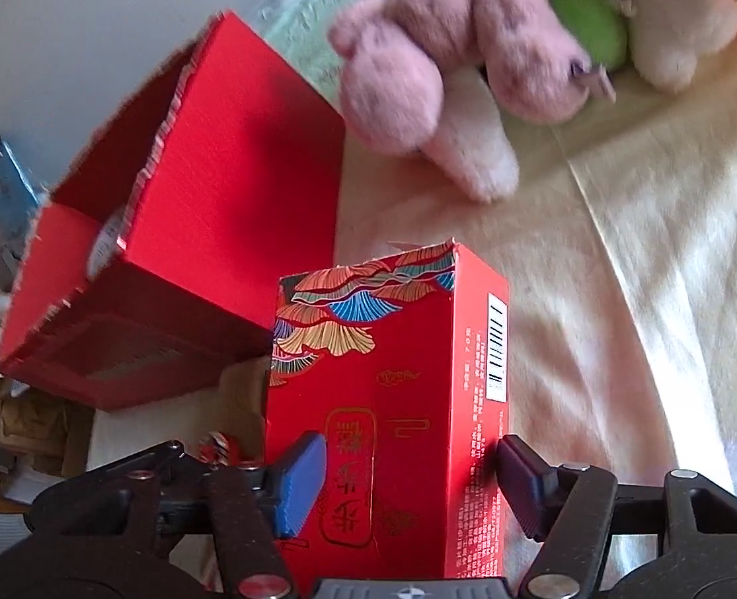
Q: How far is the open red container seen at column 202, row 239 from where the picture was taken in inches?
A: about 8.3 in
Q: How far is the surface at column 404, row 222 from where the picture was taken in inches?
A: about 10.4 in
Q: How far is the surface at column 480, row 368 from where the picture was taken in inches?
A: about 5.1 in
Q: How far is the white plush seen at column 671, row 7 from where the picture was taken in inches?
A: about 6.3 in
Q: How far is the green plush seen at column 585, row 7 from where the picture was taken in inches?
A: about 6.7 in
